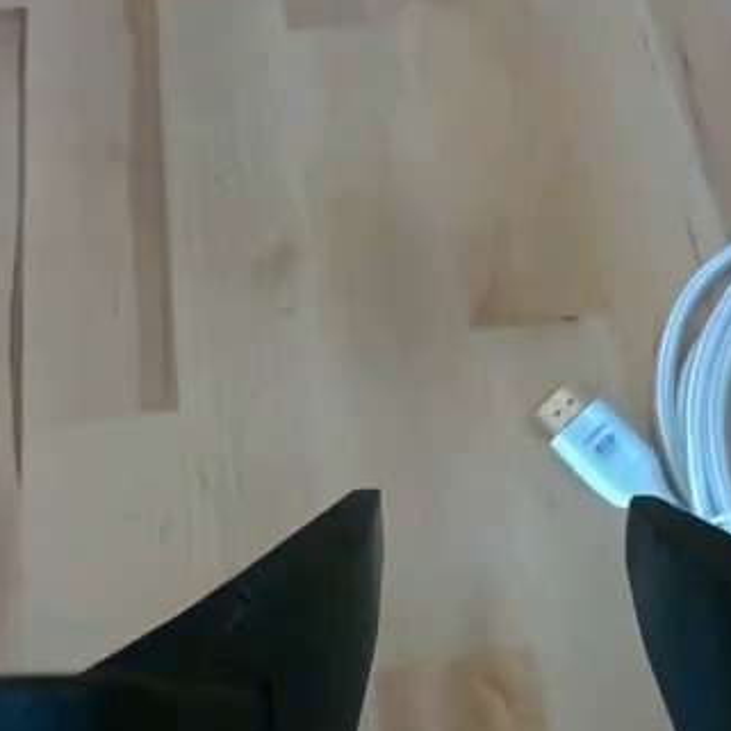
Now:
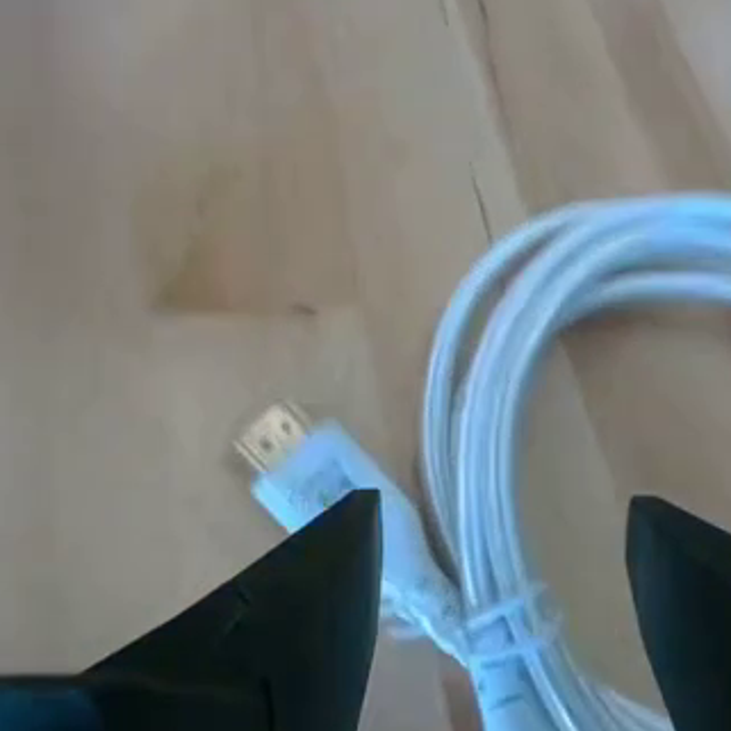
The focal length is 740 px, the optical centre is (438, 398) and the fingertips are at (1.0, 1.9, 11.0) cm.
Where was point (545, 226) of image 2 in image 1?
out of view
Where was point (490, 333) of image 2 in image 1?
[707, 329]
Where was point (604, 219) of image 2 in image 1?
out of view
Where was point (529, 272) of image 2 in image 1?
out of view
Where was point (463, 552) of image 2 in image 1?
[691, 482]
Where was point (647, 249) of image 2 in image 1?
out of view
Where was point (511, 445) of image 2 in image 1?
[724, 410]
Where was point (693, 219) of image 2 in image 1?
out of view
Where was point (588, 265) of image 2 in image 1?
out of view
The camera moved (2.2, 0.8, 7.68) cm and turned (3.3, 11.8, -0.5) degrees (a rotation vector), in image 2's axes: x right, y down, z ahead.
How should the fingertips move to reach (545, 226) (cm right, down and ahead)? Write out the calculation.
Same point in image 1: out of view, so can't triangulate
Estimated depth ≈ 17.6 cm
Right of the camera = (x − centre x) × depth ÷ focal length = (545 − 438) × 17.6 ÷ 740 = 2.5 cm
Down from the camera = (y − centre y) × depth ÷ focal length = (226 − 398) × 17.6 ÷ 740 = -4.1 cm
Offset = (right, down, depth) − fingertips = (2.5, -4.1, 17.6) − (1.0, 1.9, 11.0) = (1.5, -6.0, 6.6) cm
Between the fingers? no
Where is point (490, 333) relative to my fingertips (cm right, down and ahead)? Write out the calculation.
Same point in image 1: (707, 329)
Lens distortion: small
Without the rotation = (707, 329) rotated by (-3.3, -11.8, 0.5) degrees = (544, 376)
Parallax in x = 544 − 490 = 54 px
Pixels from centre = 544 − 438 = 106 px
Depth = (focal length × move right − pixels from centre × move ahead) ÷ parallax = (740 × 2.2 − 106 × 7.68) ÷ 54 = (1628 − 814.08) ÷ 54 = 813.92 ÷ 54 = 15.1 cm
Right of the camera = (x − centre x) × depth ÷ focal length = (490 − 438) × 15.1 ÷ 740 = 1.1 cm
Down from the camera = (y − centre y) × depth ÷ focal length = (333 − 398) × 15.1 ÷ 740 = -1.3 cm
Offset = (right, down, depth) − fingertips = (1.1, -1.3, 15.1) − (1.0, 1.9, 11.0) = (0.1, -3.2, 4.1) cm
Between the fingers? no
